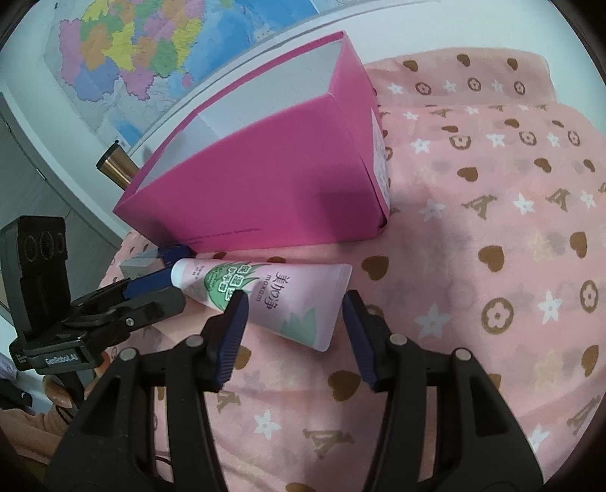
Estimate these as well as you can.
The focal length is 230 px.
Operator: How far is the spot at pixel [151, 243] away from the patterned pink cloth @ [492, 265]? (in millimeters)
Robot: ~455 millimeters.
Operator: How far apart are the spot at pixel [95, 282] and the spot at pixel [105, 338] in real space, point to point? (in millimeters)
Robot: ~1488 millimeters.
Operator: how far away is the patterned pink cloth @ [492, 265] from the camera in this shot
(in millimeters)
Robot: ~99 millimeters.
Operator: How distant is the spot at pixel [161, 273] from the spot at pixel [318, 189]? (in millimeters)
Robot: ~150 millimeters.
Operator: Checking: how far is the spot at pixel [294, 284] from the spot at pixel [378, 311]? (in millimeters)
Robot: ~52 millimeters.
